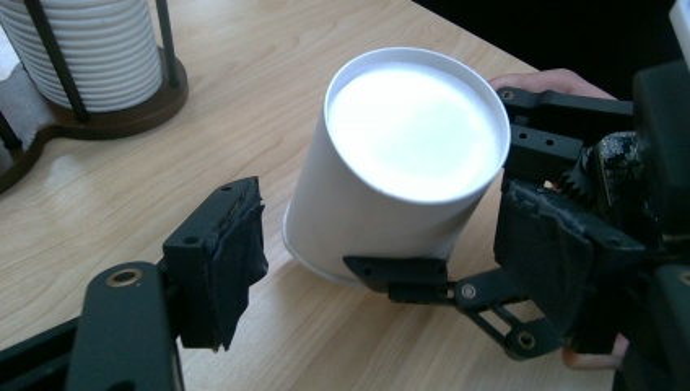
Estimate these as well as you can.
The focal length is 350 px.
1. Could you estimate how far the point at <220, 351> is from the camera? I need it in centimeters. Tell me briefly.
Measured from the camera, the point at <220, 351> is 16.8 cm away.
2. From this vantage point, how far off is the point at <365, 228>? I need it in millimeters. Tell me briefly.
The range from the camera to the point at <365, 228> is 120 mm.
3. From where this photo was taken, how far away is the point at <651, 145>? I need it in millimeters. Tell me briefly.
The point at <651, 145> sits 99 mm from the camera.
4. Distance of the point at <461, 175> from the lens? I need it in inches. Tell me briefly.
In camera coordinates, the point at <461, 175> has a depth of 4.1 in.
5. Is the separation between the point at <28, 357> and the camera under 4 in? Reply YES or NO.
YES
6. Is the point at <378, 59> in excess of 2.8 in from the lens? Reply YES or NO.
YES
